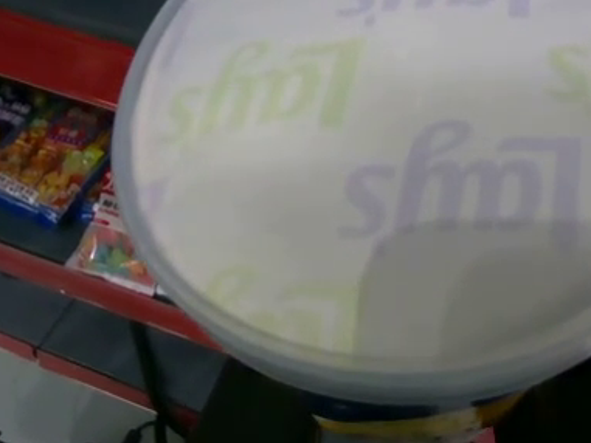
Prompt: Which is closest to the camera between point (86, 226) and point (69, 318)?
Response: point (86, 226)

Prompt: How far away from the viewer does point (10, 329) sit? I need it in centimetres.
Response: 110.8

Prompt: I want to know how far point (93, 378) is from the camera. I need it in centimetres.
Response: 106.4

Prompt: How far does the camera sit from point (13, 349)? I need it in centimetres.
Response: 111.5

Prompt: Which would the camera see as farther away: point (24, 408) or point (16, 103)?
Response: point (24, 408)

